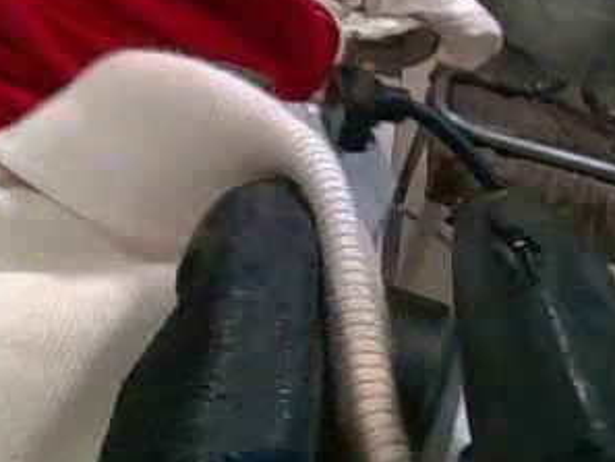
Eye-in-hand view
distance camera to the surface at <129, 429> = 0.063 m
estimated depth of the surface at <61, 245> = 0.115 m
the surface at <545, 359> distance from lens = 0.066 m
the surface at <164, 191> depth estimate = 0.104 m
farthest of the surface at <369, 392> and the surface at <52, 239> = the surface at <52, 239>
viewer distance to the surface at <541, 373> = 0.065 m
